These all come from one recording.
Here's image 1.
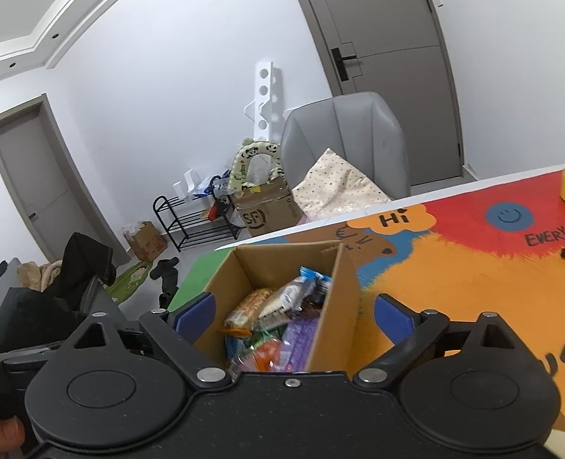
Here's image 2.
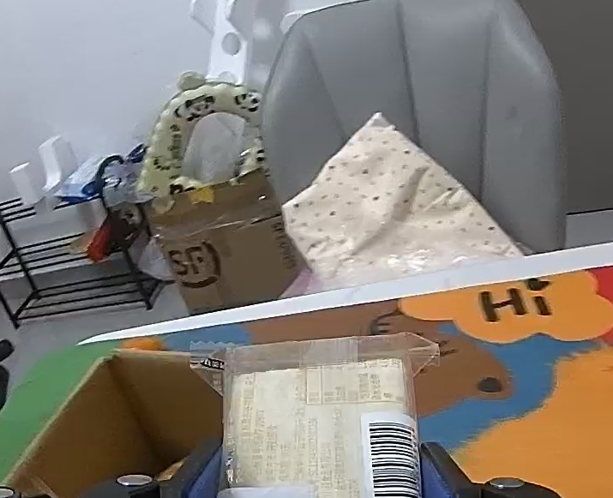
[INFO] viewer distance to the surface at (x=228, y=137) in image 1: 1.93 meters
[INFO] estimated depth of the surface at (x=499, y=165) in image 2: 0.95 meters
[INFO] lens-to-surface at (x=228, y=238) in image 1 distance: 2.24 meters
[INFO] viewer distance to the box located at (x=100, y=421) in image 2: 0.33 meters
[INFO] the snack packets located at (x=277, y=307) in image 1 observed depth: 0.30 meters
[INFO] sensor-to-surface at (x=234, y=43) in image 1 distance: 1.55 meters
